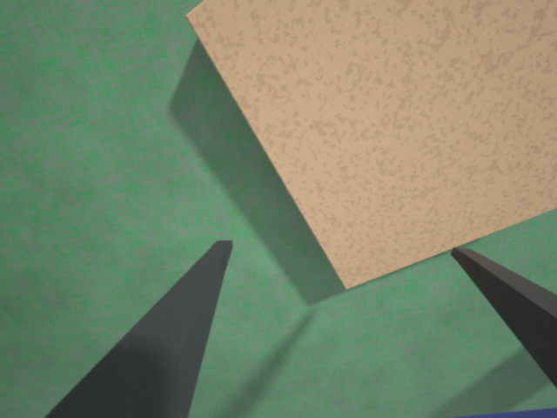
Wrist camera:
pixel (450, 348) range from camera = 9.1 inches
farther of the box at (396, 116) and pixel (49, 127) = pixel (49, 127)
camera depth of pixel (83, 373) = 10.0 inches
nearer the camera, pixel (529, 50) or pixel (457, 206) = pixel (529, 50)
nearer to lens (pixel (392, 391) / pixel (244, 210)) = pixel (244, 210)
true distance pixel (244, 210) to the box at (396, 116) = 4.2 inches
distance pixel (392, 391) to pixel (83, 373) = 13.7 inches
